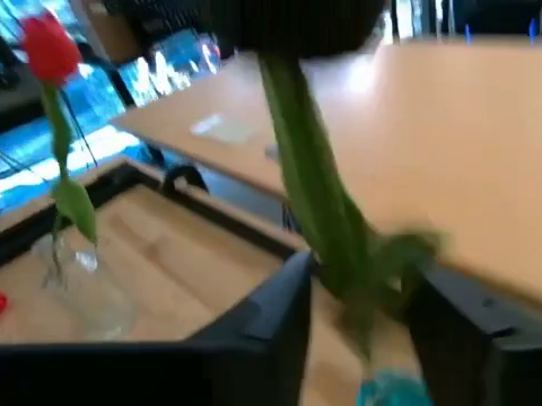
1. I'm aiming for the green stem located at x=318, y=214: left or right from here? Tell me briefly.
Confirmed: left.
2. Camera distance of the green stem located at x=318, y=214? No need to be exact. Answer in a sentence.
It's about 11cm away.
